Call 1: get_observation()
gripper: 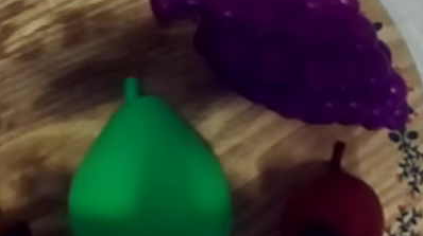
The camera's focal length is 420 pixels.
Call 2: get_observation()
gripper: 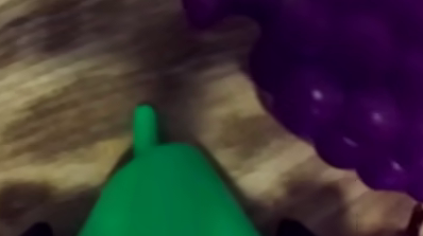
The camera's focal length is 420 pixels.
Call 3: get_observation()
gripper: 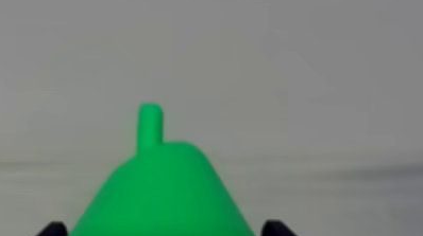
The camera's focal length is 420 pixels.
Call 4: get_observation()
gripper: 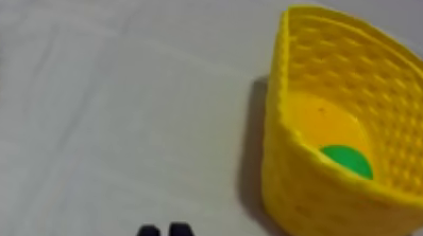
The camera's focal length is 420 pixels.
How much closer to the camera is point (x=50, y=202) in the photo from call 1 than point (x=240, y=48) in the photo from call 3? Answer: 9 inches
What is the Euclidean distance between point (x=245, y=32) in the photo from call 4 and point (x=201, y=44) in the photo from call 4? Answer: Approximately 3 inches
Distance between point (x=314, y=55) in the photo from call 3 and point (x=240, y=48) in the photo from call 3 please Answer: Approximately 3 inches
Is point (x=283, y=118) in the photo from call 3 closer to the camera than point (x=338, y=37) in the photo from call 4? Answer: No
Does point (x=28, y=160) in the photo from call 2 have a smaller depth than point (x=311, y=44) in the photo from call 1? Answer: Yes
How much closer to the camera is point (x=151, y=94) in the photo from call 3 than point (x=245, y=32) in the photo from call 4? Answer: 3 inches
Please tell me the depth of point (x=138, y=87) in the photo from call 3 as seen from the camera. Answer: Approximately 16 inches
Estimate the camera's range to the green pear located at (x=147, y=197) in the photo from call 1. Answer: Approximately 6 inches
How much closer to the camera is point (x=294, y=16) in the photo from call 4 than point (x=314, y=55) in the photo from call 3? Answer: 2 inches
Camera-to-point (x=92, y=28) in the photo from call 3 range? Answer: Approximately 15 inches
